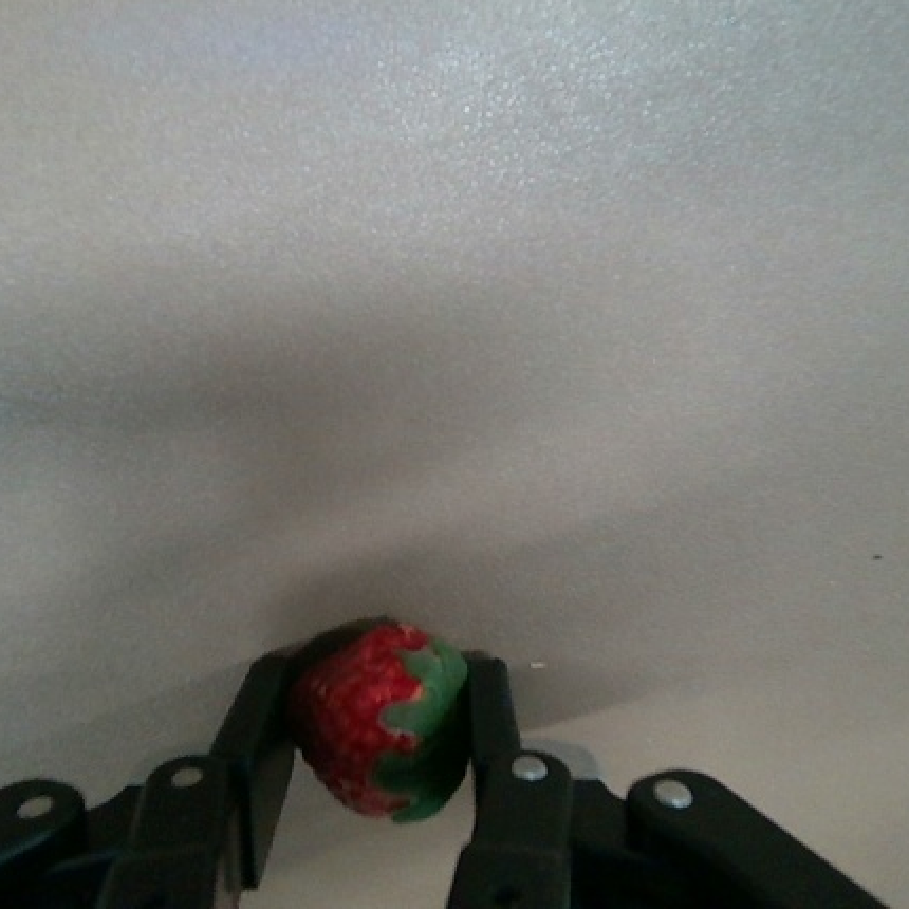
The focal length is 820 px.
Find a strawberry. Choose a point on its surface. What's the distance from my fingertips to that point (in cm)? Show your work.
Where the fingertips would meet: at (378, 702), depth ≈ 16.4 cm
Strawberry: at (373, 702), depth ≈ 13.6 cm
Ahead = object depth - fingertip depth = 13.6 - 16.4 = -2.8 cm
Right of the fingertips ≈ 0.1 cm
Down from the fingertips ≈ -1.0 cm
Distance = √(ahead² + right² + down²) = √((-2.8)² + 0.1² + (-1.0)²) = 3.0 cm
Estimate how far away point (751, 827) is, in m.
0.101
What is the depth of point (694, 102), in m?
0.138
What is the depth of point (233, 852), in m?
0.117
